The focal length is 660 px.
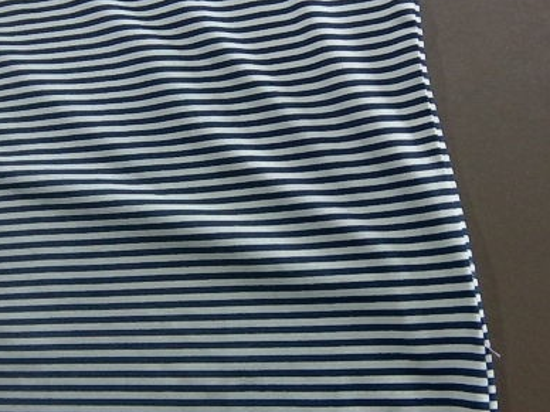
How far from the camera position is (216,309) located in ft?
1.028

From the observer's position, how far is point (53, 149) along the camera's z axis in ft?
1.144

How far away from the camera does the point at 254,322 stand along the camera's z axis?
1.010 feet

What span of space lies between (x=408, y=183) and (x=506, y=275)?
0.059 metres

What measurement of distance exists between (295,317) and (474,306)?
3.16 inches

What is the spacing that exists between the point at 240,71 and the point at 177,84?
0.033 m

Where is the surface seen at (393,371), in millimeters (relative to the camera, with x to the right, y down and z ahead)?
(52, 73, 288)

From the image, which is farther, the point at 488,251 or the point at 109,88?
the point at 109,88

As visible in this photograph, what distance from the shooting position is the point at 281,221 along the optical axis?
0.312 meters

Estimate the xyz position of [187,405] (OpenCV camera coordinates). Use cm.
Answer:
(-3.9, 9.1, 31.0)

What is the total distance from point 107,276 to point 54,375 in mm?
52

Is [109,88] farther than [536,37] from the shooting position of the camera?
Yes

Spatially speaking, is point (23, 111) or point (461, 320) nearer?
point (461, 320)

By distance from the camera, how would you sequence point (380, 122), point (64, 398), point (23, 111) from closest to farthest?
1. point (380, 122)
2. point (64, 398)
3. point (23, 111)

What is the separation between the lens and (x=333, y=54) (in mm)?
313

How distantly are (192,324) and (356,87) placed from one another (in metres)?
0.136

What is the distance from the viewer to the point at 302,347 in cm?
30.1

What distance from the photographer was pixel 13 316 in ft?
1.111

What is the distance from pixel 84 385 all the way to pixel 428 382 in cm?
16.1

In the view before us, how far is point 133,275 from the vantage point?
32.6 centimetres

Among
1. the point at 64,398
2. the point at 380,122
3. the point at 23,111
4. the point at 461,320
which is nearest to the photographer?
the point at 461,320

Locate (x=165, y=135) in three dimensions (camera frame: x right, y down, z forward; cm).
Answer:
(-5.5, -3.6, 33.4)

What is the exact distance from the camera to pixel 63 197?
0.338 m
